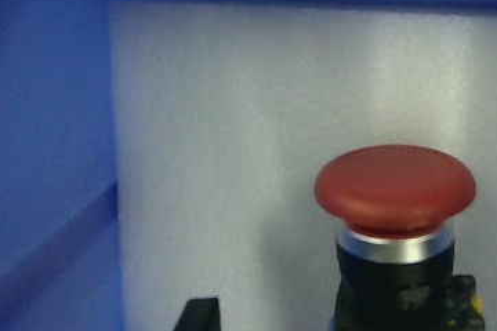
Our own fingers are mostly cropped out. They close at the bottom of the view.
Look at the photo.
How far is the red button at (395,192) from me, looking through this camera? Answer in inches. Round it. 6
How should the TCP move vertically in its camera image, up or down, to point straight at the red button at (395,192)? up
